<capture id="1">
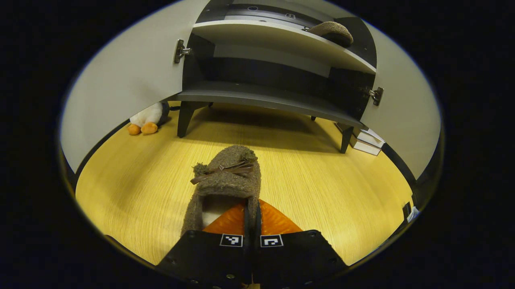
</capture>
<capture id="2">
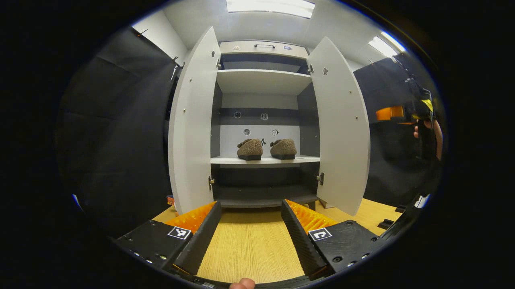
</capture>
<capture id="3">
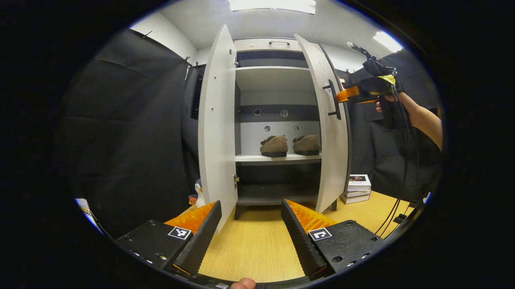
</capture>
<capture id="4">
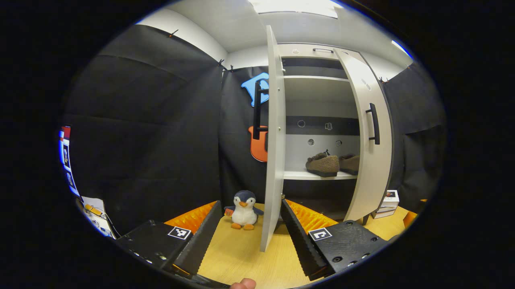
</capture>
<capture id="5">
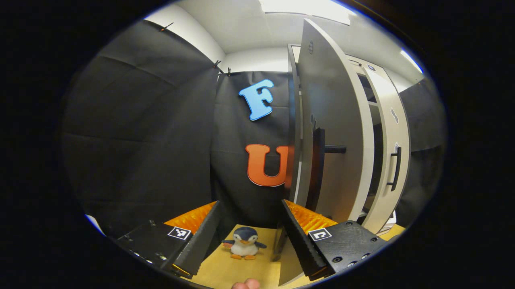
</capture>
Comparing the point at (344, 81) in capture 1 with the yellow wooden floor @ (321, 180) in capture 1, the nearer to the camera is the yellow wooden floor @ (321, 180) in capture 1.
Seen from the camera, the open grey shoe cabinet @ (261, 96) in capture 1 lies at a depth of 23 cm.
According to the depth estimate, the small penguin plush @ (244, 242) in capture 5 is 36 cm from the camera.
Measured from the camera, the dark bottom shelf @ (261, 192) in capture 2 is 55 cm away.
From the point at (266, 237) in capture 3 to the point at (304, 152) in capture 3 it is 38 cm.
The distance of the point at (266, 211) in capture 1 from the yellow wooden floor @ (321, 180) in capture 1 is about 17 cm.
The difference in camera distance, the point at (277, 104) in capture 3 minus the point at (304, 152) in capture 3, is 27 cm.
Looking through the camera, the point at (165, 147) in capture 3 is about 66 cm away.
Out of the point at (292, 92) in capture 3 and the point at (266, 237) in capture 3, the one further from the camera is the point at (292, 92) in capture 3.
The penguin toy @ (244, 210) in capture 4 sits 51 cm from the camera.
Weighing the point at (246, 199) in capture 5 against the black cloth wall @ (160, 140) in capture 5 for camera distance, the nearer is the black cloth wall @ (160, 140) in capture 5.
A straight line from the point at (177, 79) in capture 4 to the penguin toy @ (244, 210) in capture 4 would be 88 cm long.
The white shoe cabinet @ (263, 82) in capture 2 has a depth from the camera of 60 cm.
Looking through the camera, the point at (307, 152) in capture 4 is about 68 cm away.
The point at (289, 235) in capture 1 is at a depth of 6 cm.
